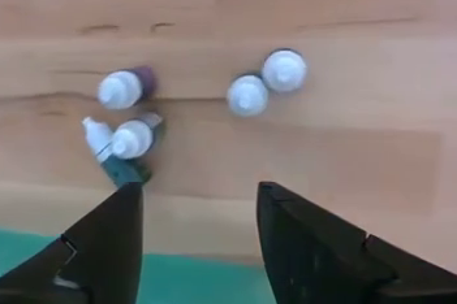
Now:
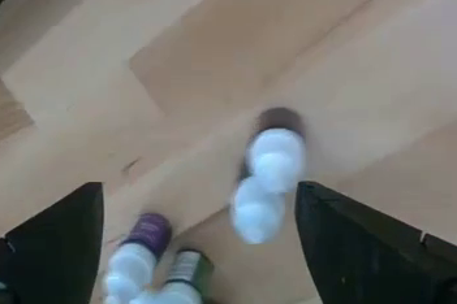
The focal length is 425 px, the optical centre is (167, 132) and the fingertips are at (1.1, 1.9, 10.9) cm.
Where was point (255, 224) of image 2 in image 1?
[249, 100]
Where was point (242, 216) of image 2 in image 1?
[241, 90]
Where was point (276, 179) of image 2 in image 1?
[279, 82]
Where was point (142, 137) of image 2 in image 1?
[186, 10]
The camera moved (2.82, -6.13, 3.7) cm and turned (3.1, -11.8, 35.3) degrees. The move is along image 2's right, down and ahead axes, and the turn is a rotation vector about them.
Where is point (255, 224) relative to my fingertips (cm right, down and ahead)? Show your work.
Same point in image 1: (249, 100)
Lens distortion: small
Without the rotation = (249, 100) rotated by (-3.1, 11.8, -35.3) degrees = (309, 50)
Disparity in y = 50 − 224 = -174 px
Pixels from centre = 50 − 132 = -82 px
Depth = (focal length × move down − pixels from centre × move ahead) ÷ disparity = (425 × (-6.13) − (-82) × 3.7) ÷ (-174) = (-2605.25 − (-303.4)) ÷ (-174) = -2301.85 ÷ (-174) = 13.2 cm
Right of the camera = (x − centre x) × depth ÷ focal length = (255 − 167) × 13.2 ÷ 425 = 2.7 cm
Down from the camera = (y − centre y) × depth ÷ focal length = (224 − 132) × 13.2 ÷ 425 = 2.9 cm
From the fingertips = (right, down, depth) − fingertips = (2.7, 2.9, 13.2) − (1.1, 1.9, 10.9) = (1.6, 1.0, 2.3) cm
Is that point where the fingertips would close? no
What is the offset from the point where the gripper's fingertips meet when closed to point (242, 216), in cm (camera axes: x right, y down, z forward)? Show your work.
Same point in image 1: (241, 90)
Lens distortion: small
Without the rotation = (241, 90) rotated by (-3.1, 11.8, -35.3) degrees = (296, 47)
Disparity in y = 47 − 216 = -169 px
Pixels from centre = 47 − 132 = -85 px
Depth = (focal length × move down − pixels from centre × move ahead) ÷ disparity = (425 × (-6.13) − (-85) × 3.7) ÷ (-169) = (-2605.25 − (-314.5)) ÷ (-169) = -2290.75 ÷ (-169) = 13.6 cm
Right of the camera = (x − centre x) × depth ÷ focal length = (242 − 167) × 13.6 ÷ 425 = 2.4 cm
Down from the camera = (y − centre y) × depth ÷ focal length = (216 − 132) × 13.6 ÷ 425 = 2.7 cm
From the fingertips = (right, down, depth) − fingertips = (2.4, 2.7, 13.6) − (1.1, 1.9, 10.9) = (1.3, 0.8, 2.7) cm
Is that point where the fingertips would close? no
